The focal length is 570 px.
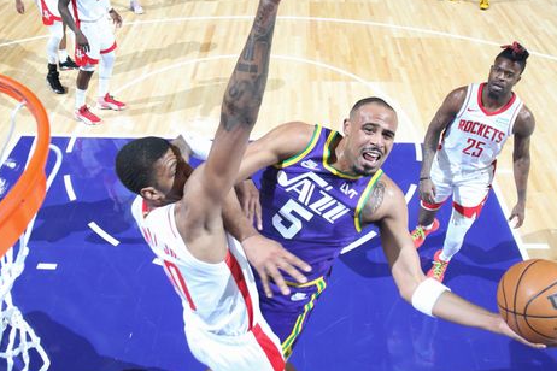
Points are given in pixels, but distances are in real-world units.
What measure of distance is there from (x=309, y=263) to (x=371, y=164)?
0.60 metres

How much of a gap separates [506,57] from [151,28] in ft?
18.0

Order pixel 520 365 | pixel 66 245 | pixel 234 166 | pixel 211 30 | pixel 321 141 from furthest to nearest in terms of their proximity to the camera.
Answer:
pixel 211 30 > pixel 66 245 > pixel 520 365 > pixel 321 141 > pixel 234 166

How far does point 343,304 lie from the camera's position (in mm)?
4064

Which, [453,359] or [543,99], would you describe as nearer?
[453,359]

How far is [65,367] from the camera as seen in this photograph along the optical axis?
3.64 m

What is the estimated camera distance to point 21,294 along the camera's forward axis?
408 cm

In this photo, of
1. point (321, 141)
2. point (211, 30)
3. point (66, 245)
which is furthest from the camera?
point (211, 30)

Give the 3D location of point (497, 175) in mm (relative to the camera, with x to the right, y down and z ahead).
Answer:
(1983, -102, 5255)

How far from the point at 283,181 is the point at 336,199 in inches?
10.8

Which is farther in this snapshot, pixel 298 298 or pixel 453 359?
pixel 453 359

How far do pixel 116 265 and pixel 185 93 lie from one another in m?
2.63

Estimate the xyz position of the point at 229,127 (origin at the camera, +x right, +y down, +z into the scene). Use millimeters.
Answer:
(-144, -173, 1657)

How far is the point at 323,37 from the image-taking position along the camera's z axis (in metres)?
7.47

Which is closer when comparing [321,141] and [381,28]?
[321,141]

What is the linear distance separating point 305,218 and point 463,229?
167cm

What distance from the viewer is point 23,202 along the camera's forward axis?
203 centimetres

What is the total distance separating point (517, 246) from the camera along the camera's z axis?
454 centimetres

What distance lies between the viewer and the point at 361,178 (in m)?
2.72

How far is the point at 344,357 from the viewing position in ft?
12.3

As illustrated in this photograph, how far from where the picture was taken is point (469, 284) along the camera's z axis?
166 inches

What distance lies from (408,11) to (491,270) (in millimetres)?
5011

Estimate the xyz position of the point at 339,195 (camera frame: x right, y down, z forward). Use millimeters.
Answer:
(284, 44, 2699)
